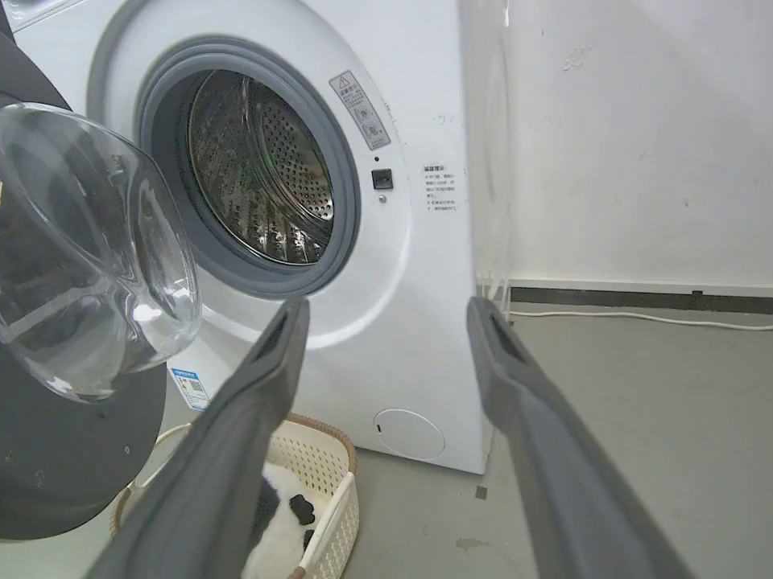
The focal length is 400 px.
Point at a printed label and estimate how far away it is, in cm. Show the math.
Pixel: (345, 85)
Edges: (339, 75), (382, 145)
Size in the image = sqrt((382 - 339)^2 + (145 - 75)^2) = 82 px
Actual size: about 8.1 cm
Distance from the camera = focal length * actual size / size in the image = 400 * 8.1 / 82 = 39.5 cm
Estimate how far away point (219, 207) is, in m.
0.656
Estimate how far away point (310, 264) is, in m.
0.574
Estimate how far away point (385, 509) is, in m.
0.601
